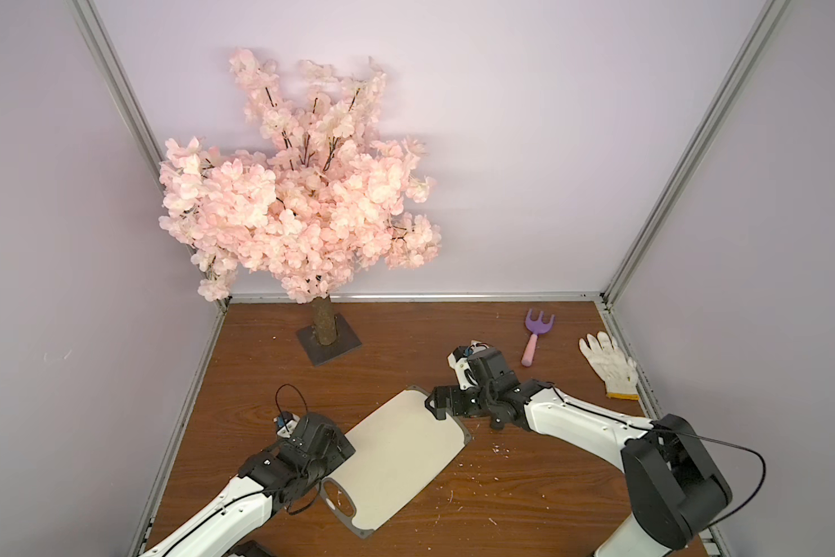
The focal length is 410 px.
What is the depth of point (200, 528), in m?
0.492
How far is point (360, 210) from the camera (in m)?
0.695
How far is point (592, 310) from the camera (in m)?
1.211
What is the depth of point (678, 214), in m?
0.985
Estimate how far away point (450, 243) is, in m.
1.195
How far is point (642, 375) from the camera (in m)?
1.114
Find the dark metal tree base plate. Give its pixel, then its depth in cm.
(345, 340), 114.1 cm
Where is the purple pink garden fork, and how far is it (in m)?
(537, 327), 1.147 m
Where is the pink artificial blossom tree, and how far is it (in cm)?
(324, 200), 77.6 cm
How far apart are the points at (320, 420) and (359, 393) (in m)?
0.384
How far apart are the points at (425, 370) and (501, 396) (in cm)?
39.3
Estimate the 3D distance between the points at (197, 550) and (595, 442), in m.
0.510
